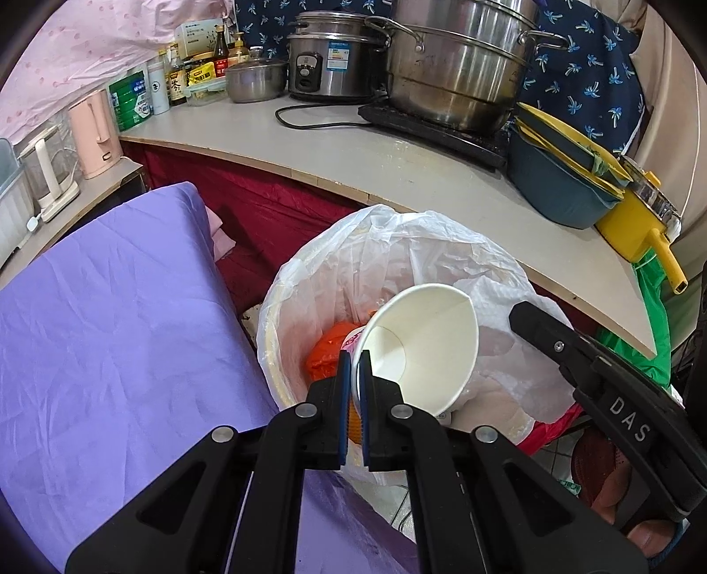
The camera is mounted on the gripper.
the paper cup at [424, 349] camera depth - 0.15 m
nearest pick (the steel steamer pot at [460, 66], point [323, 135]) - the steel steamer pot at [460, 66]
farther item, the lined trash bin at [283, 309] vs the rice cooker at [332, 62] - the rice cooker
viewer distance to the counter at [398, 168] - 0.35 m
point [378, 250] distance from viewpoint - 0.28 m
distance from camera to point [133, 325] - 0.20 m
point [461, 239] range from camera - 0.26 m
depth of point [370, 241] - 0.27 m
